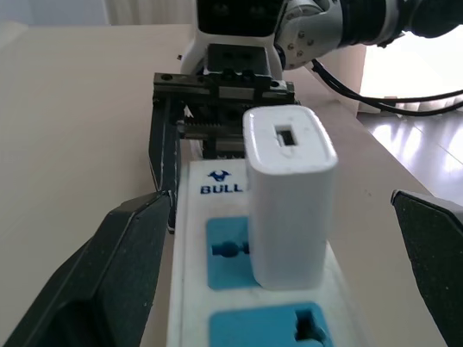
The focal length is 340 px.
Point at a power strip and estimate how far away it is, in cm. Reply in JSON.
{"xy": [258, 336], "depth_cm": 9.2}
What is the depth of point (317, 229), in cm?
9.7
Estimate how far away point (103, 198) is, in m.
0.201
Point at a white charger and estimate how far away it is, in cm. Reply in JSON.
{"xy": [287, 206], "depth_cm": 9.2}
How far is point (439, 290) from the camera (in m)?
0.081
